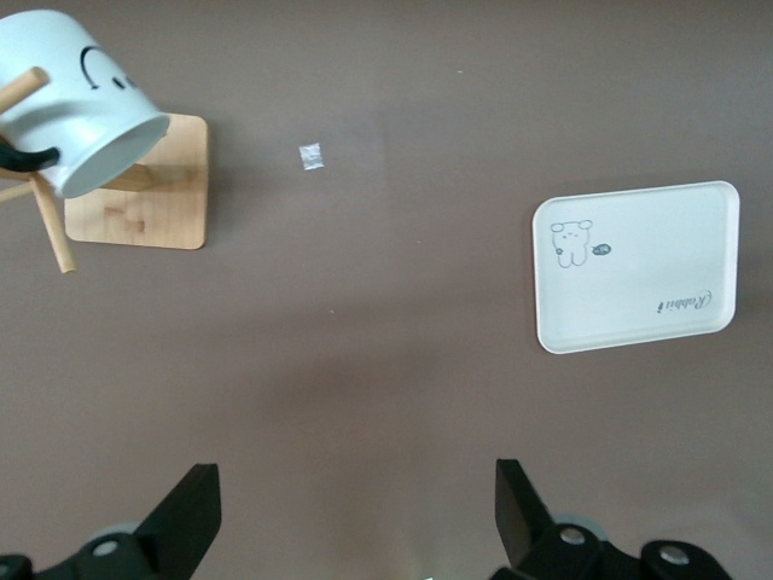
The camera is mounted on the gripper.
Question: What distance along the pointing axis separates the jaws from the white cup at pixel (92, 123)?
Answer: 14.4 centimetres

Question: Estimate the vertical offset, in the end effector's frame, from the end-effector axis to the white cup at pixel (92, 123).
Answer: 15.9 centimetres up

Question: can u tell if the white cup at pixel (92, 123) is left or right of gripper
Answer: left

